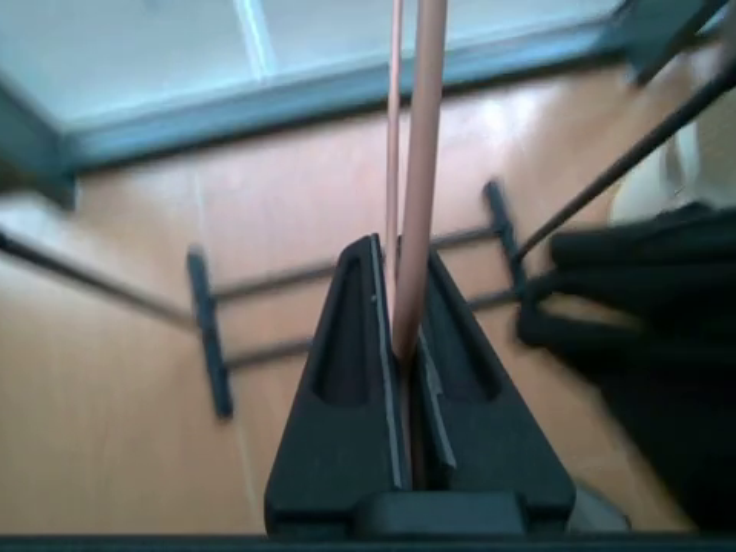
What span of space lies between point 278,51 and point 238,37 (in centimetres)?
10.8

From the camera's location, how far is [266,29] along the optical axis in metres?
1.124

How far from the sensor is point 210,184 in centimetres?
128.2

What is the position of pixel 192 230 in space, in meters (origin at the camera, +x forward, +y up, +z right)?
(1.249, 0.115, -0.448)

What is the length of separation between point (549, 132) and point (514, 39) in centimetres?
27.3

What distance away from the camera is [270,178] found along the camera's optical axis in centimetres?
128.9

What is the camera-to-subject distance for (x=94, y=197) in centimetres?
126.8

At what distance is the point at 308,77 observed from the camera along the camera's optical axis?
1314mm

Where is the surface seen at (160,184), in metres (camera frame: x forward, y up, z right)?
(1.279, 0.238, -0.544)

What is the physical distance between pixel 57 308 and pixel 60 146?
1.361 ft

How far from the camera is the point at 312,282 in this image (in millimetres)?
1221

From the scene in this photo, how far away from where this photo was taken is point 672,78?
1388mm

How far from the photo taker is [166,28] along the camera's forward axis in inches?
41.49

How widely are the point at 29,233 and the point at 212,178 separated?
483 mm

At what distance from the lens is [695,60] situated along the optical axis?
1.402 m

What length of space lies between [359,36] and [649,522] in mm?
1293

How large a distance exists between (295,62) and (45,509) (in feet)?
3.950

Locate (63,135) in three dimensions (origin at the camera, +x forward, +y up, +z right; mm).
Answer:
(1241, 360, -781)
